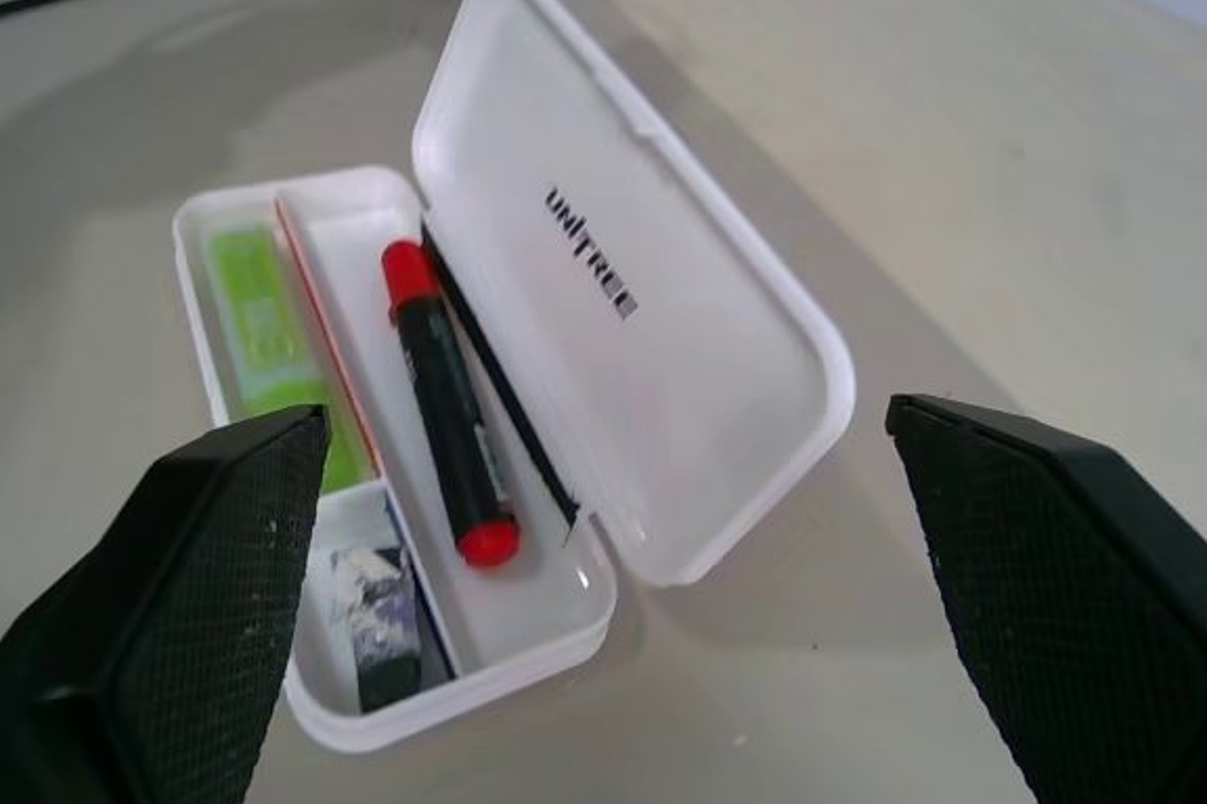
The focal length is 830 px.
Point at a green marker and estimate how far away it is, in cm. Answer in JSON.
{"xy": [269, 325], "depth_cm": 26.2}
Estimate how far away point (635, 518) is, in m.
0.222
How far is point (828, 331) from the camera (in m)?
0.171
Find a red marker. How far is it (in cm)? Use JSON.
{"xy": [445, 405], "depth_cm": 24.7}
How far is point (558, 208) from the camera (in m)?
0.248
